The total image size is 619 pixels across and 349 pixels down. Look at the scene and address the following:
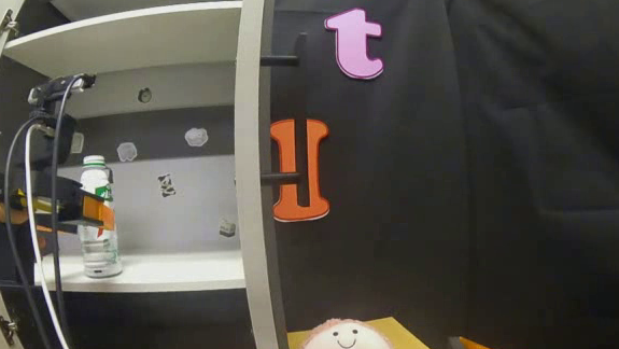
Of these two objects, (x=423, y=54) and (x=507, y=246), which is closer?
(x=507, y=246)

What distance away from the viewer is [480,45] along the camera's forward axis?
1004 mm

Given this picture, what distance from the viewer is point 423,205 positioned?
1026mm

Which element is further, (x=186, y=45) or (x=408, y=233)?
(x=408, y=233)

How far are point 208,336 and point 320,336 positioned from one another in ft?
0.875

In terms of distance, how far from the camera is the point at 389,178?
1006mm

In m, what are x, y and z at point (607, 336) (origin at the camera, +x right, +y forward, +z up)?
(0.820, 0.578, -0.500)

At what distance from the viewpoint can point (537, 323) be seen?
795mm

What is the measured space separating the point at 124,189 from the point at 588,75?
123.4 cm

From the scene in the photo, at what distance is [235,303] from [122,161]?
18.85 inches

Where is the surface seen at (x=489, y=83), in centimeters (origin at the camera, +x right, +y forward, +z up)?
(57.4, 98.1, 35.5)

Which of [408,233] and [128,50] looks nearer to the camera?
[128,50]

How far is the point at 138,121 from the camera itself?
28.66 inches

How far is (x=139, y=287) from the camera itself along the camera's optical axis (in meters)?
0.436

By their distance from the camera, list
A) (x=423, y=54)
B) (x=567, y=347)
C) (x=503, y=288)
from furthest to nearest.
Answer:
1. (x=423, y=54)
2. (x=503, y=288)
3. (x=567, y=347)

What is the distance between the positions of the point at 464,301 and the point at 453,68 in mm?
936

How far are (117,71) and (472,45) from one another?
109.9 centimetres

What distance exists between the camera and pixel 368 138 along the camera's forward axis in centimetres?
99.9

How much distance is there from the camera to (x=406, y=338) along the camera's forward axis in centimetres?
90.0

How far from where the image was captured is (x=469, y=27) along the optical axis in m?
1.039

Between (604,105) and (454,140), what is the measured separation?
512 millimetres

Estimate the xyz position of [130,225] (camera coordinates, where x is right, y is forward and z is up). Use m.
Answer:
(-0.422, 0.719, -0.123)

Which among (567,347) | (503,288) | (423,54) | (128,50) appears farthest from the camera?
(423,54)
